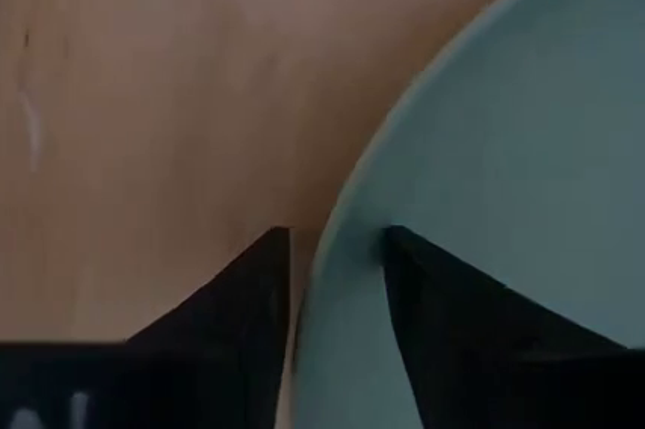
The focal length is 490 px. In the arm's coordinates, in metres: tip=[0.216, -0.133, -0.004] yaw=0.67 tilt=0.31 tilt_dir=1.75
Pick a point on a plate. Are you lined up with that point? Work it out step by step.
Plate: pixel (567, 162)
Going straight down, the gripper lands at: (343, 252)
Offset right in the picture ≈ 0.050 m
Offset up in the picture ≈ 0.021 m
Picture right, in the arm's axes = (cos(yaw), sin(yaw)) = (cos(0.67), sin(0.67)) = (0.784, 0.621)
Picture up, in the arm's axes = (-sin(yaw), cos(yaw)) = (-0.621, 0.784)
Move = offset right × picture right + offset up × picture up = 0.050 × (0.784, 0.621) + 0.021 × (-0.621, 0.784) = (0.026, 0.048) m
Target = tip + move = (0.216, -0.133) + (0.026, 0.048) = (0.242, -0.085) m
Length of the move = √(0.026² + 0.048²) = 0.055 m
Lined up (within 0.02 m)? 0.055 ≥ 0.02, so no
